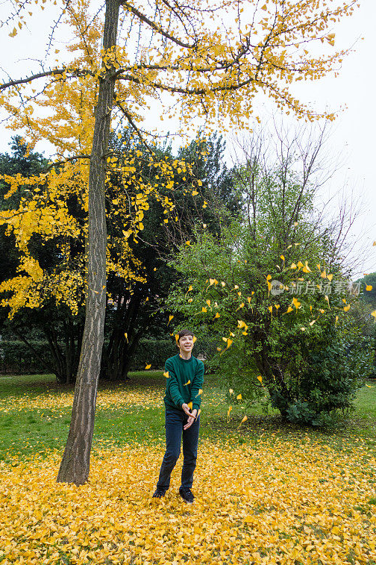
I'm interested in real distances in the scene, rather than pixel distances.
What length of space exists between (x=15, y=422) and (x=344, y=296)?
724 cm

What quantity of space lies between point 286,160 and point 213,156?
688 centimetres

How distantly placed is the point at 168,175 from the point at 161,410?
6.36 meters

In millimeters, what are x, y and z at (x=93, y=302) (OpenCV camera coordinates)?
(-1092, 234, 4340)

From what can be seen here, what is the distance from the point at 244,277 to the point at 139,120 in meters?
3.28

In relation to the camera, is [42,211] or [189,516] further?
[42,211]

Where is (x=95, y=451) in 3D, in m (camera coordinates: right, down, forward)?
(-1.46, 2.65, 5.86)

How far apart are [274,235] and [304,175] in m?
1.34

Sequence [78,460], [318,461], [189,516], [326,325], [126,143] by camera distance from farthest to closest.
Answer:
[126,143], [326,325], [318,461], [78,460], [189,516]

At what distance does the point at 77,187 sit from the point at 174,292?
345 cm

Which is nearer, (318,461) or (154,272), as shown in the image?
(318,461)

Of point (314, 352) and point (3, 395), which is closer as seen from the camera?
point (314, 352)

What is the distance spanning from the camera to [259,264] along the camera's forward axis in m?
6.85

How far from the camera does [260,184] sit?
7111 millimetres

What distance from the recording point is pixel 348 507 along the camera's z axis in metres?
3.51

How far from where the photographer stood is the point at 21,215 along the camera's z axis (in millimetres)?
4031

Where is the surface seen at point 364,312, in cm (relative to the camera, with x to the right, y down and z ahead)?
(622, 106, 1319)

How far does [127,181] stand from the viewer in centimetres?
478

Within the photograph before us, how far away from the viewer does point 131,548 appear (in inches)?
111

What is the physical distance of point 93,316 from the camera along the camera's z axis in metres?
4.35

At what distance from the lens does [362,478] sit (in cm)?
440

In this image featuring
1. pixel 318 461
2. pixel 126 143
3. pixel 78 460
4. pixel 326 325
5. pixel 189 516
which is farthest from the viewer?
pixel 126 143

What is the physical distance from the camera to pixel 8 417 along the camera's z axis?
8.57 metres
